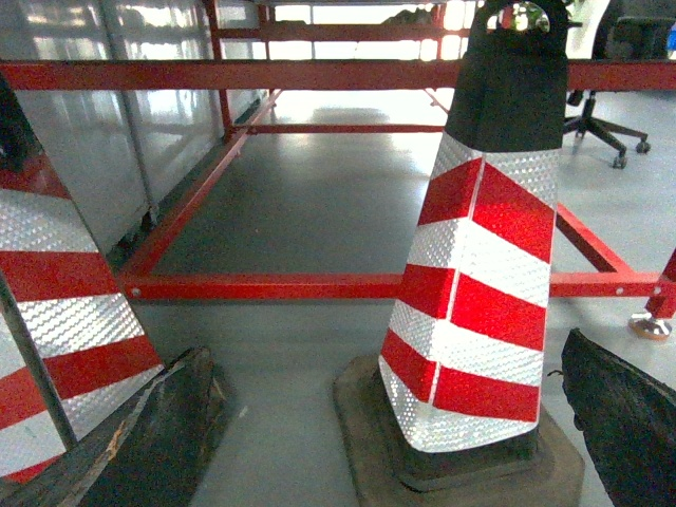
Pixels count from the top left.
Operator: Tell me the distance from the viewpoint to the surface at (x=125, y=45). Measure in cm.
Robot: The camera is 114.4 cm from the surface at (x=125, y=45).
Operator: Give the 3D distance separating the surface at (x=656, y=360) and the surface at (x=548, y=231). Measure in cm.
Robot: Approximately 62.6 cm.
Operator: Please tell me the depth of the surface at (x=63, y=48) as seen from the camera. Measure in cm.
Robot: About 92.3 cm.
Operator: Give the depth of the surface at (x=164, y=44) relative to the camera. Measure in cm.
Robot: 140.1 cm, roughly.
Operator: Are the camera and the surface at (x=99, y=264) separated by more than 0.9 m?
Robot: no
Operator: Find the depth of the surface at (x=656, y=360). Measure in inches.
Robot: Roughly 35.2 in from the viewpoint.
